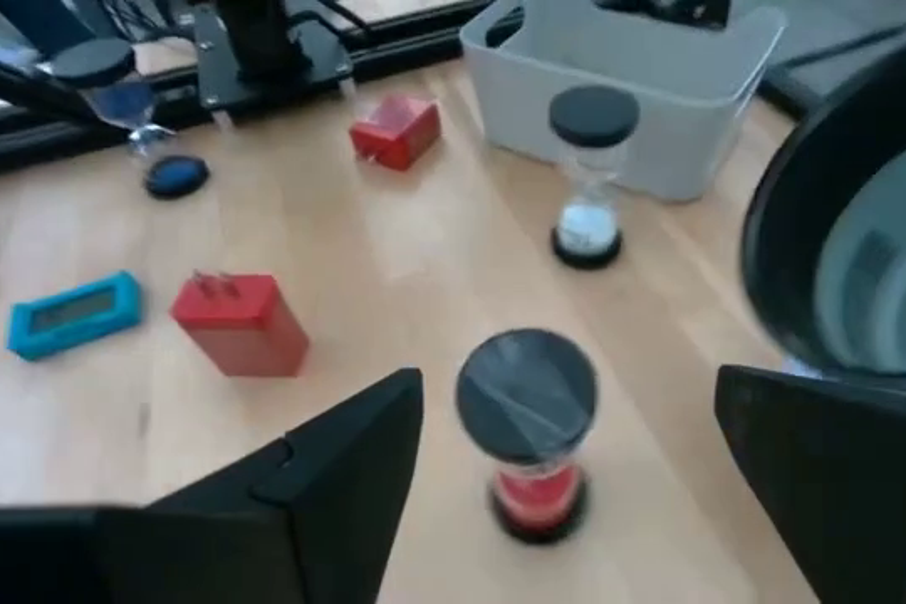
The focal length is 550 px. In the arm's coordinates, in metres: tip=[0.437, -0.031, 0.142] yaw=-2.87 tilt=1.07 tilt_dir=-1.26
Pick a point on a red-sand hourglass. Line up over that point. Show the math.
Red-sand hourglass: at (527, 432)
Spot straight below the gripper: (580, 590)
Error right in the image ≈ -0.015 m
Error up in the image ≈ 0.022 m
Image right, in the arm's axes = (cos(yaw), sin(yaw)) = (cos(-2.87), sin(-2.87)) = (-0.963, -0.268)
Image up, in the arm's axes = (-sin(yaw), cos(yaw)) = (0.268, -0.963)
Move = error right × image right + error up × image up = -0.015 × (-0.963, -0.268) + 0.022 × (0.268, -0.963) = (0.020, -0.017) m
Goal = tip + move = (0.437, -0.031) + (0.020, -0.017) = (0.457, -0.048) m
Distance to move = √(0.020² + (-0.017)²) = 0.026 m
Lined up before the move (within 0.02 m)? 0.026 ≥ 0.02, so no
